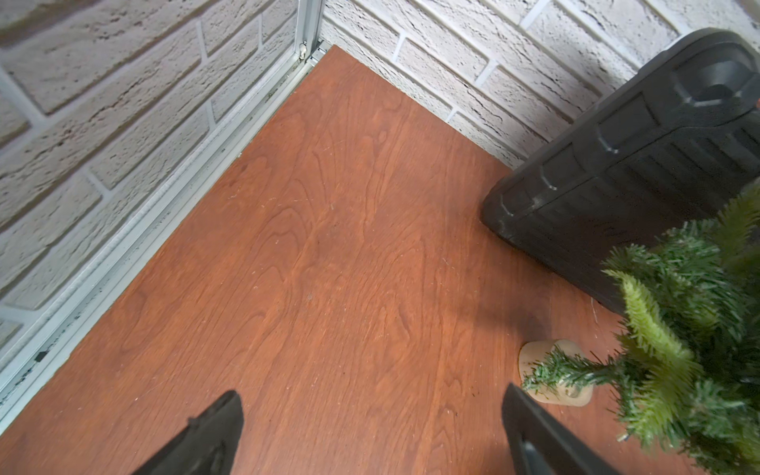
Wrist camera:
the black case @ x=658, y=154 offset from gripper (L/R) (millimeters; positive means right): 274
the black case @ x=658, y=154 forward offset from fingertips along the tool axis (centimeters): 20
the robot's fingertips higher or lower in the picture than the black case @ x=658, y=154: lower
